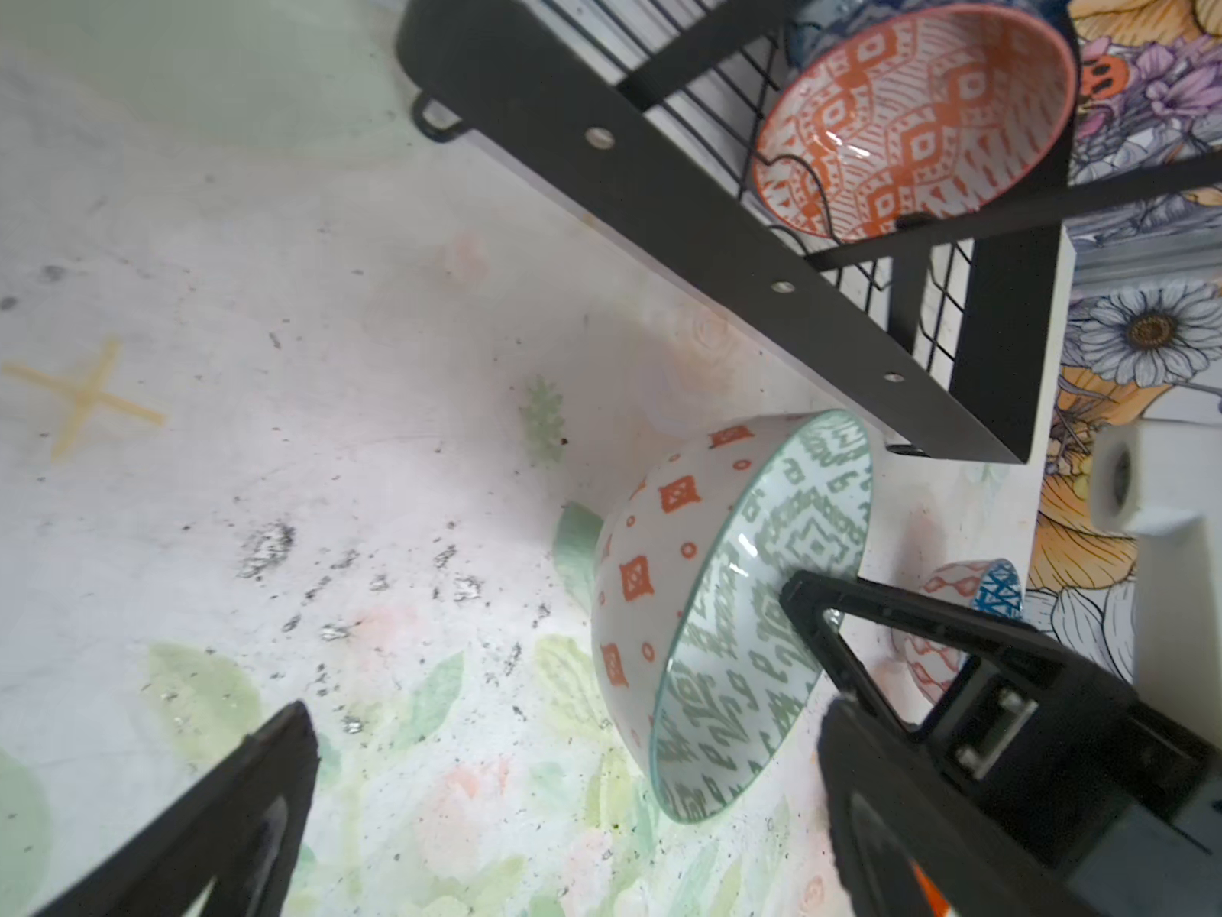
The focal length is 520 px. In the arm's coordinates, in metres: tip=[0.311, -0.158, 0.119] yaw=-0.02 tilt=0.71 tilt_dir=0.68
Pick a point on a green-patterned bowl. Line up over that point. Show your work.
Green-patterned bowl: pixel (728, 620)
Going straight down, the gripper lands at: (396, 587)
Error right in the picture ≈ 0.108 m
Error up in the picture ≈ -0.017 m
Picture right, in the arm's axes = (cos(yaw), sin(yaw)) = (cos(-0.02), sin(-0.02)) = (1.000, -0.020)
Picture up, in the arm's axes = (-sin(yaw), cos(yaw)) = (0.020, 1.000)
Move = error right × picture right + error up × picture up = 0.108 × (1.000, -0.020) + (-0.017) × (0.020, 1.000) = (0.108, -0.019) m
New position = tip + move = (0.311, -0.158) + (0.108, -0.019) = (0.419, -0.177) m
Distance to move = √(0.108² + (-0.019)²) = 0.110 m
Already lined up (within 0.02 m)? 0.110 ≥ 0.02, so no
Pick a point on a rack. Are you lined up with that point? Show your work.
Rack: pixel (648, 189)
Going straight down, the gripper lands at: (396, 587)
Error right in the picture ≈ 0.067 m
Error up in the picture ≈ 0.126 m
Picture right, in the arm's axes = (cos(yaw), sin(yaw)) = (cos(-0.02), sin(-0.02)) = (1.000, -0.020)
Picture up, in the arm's axes = (-sin(yaw), cos(yaw)) = (0.020, 1.000)
Move = error right × picture right + error up × picture up = 0.067 × (1.000, -0.020) + 0.126 × (0.020, 1.000) = (0.070, 0.125) m
New position = tip + move = (0.311, -0.158) + (0.070, 0.125) = (0.381, -0.033) m
Distance to move = √(0.070² + 0.125²) = 0.143 m
Lined up (within 0.02 m)? 0.143 ≥ 0.02, so no
